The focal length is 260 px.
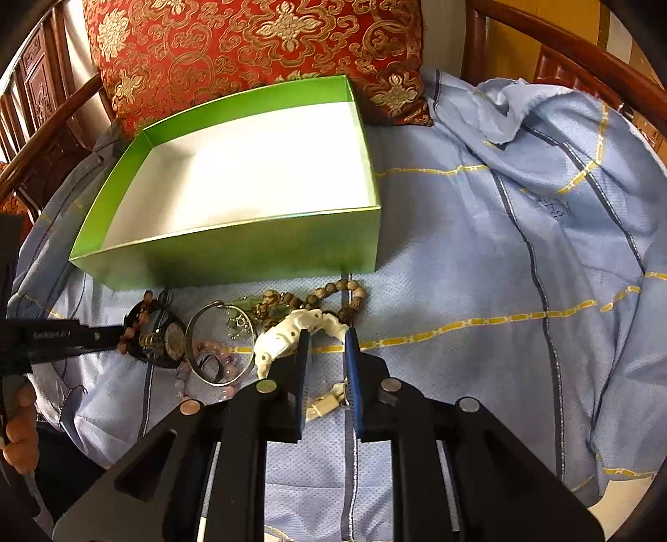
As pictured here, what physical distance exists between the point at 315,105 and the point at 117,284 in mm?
291

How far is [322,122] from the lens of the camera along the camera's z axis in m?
0.260

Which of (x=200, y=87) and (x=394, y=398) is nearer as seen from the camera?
(x=394, y=398)

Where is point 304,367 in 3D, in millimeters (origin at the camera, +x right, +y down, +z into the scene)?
(-10, 37, 94)

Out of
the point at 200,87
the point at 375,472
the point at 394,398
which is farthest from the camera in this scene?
the point at 200,87

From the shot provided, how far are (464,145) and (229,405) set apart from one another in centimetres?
31.1

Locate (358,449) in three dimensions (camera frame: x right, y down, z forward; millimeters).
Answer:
(18, 111, 130)

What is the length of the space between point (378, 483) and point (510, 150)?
12.82 inches

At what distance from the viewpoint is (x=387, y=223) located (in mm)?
207

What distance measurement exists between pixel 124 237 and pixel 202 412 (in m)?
0.275

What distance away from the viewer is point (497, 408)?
125 mm

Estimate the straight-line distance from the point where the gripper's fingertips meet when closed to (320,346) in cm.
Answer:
4.2

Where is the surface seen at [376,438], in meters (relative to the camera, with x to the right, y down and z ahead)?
(0.014, 0.051, 0.065)

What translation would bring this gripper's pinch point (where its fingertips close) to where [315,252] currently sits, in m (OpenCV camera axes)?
(-0.010, -0.049, 0.032)

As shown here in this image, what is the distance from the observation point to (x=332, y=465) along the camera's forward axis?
127 mm

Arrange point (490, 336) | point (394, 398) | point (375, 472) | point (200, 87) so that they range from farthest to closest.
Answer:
1. point (200, 87)
2. point (490, 336)
3. point (375, 472)
4. point (394, 398)

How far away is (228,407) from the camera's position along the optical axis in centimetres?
6.9

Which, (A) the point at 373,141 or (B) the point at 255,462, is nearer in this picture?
(B) the point at 255,462

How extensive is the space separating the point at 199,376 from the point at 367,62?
32.9 cm

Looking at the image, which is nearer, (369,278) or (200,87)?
(369,278)

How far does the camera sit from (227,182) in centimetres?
25.5

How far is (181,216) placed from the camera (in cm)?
24.1

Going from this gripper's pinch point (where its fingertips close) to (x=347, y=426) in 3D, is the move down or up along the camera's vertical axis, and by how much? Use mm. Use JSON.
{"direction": "down", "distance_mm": 61}

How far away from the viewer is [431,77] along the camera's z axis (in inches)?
10.56

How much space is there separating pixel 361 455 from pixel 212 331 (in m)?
0.140

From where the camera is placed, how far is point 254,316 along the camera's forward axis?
0.582 feet

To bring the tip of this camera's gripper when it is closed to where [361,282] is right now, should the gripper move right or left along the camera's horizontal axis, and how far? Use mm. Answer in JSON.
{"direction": "right", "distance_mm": 22}
